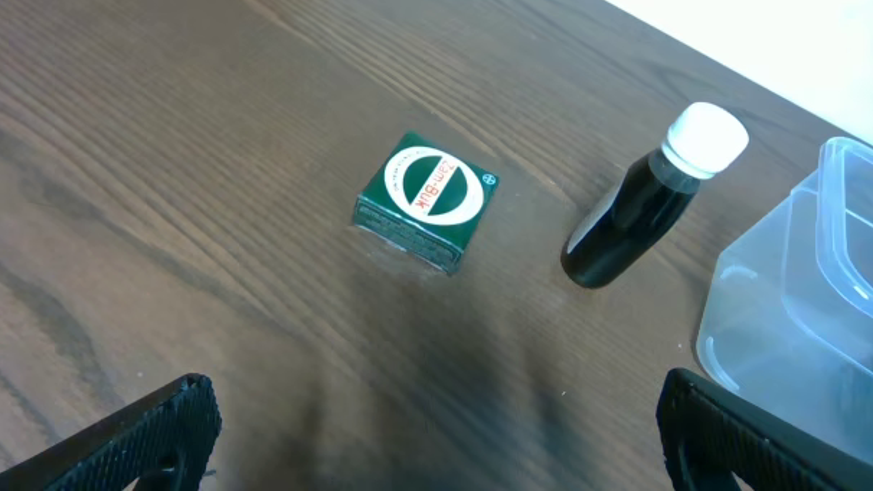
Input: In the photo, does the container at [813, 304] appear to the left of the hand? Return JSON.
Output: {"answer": false}
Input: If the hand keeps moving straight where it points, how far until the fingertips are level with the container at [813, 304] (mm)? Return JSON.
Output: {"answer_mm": 102}
